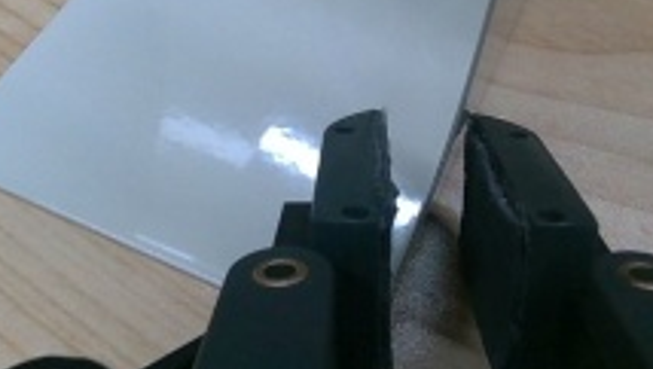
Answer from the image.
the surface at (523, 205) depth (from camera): 74 mm
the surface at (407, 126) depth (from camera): 121 mm
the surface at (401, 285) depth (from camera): 105 mm
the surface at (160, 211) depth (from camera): 117 mm
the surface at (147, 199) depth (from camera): 118 mm
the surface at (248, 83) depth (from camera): 128 mm
